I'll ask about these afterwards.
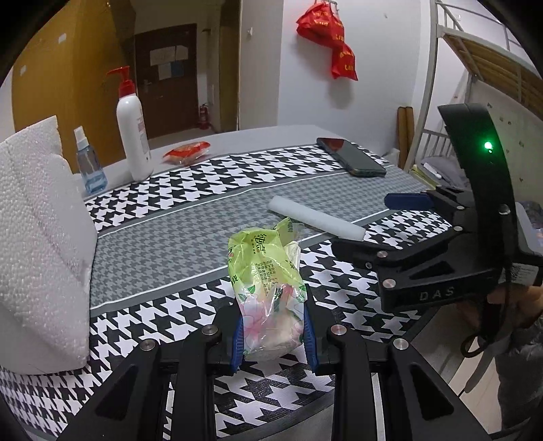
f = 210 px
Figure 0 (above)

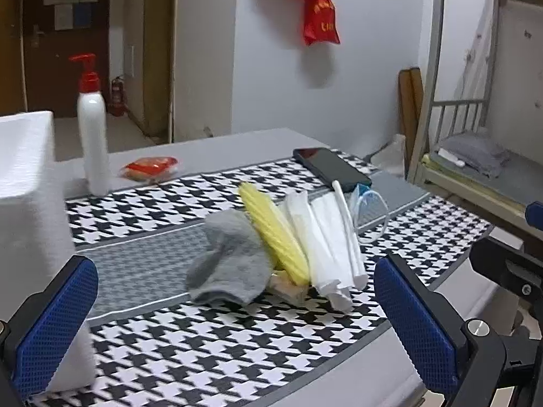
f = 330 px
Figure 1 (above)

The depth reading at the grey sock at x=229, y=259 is 29 cm.
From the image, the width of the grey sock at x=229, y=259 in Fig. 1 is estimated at 6 cm.
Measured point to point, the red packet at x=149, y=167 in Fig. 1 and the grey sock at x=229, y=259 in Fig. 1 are 27 cm apart.
